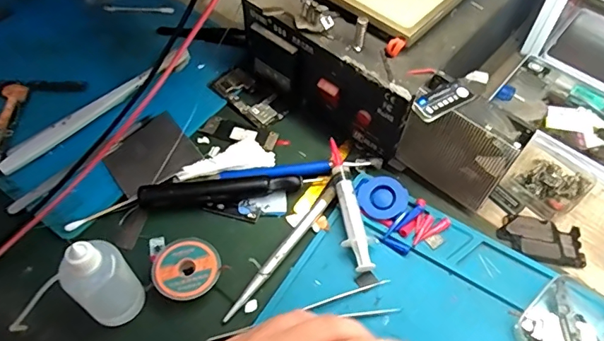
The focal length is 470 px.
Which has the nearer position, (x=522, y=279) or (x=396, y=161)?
(x=522, y=279)

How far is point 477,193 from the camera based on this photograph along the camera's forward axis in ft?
1.167

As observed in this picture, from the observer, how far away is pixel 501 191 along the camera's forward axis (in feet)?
1.269

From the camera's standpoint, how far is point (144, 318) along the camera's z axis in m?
0.324

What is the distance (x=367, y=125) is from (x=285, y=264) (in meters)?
0.125

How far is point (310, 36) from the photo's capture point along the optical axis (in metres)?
0.359

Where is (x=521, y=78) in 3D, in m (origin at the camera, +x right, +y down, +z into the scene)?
(0.218, -0.091, 0.461)

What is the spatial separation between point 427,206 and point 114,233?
0.791 ft

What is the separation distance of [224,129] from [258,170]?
58 millimetres

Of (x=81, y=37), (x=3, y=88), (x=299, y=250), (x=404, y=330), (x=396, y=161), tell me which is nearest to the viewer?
(x=404, y=330)

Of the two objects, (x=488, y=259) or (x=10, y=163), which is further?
(x=10, y=163)

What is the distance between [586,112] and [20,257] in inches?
19.24

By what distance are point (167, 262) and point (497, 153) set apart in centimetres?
24.8

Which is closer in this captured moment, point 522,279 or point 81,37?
point 522,279

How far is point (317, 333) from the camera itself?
0.264m

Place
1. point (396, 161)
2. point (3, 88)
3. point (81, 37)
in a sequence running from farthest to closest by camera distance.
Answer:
point (81, 37)
point (3, 88)
point (396, 161)

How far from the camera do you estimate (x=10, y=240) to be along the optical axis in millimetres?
339

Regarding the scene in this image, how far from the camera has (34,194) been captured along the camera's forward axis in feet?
1.214

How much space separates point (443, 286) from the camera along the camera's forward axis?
0.337 meters

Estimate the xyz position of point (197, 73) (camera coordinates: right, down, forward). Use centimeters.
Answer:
(-9.8, -9.1, 45.0)

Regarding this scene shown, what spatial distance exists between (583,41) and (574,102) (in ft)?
0.353

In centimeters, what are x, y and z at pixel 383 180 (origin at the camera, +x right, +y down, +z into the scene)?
(6.4, 0.8, 37.1)

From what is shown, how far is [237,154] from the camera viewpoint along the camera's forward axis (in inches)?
15.58
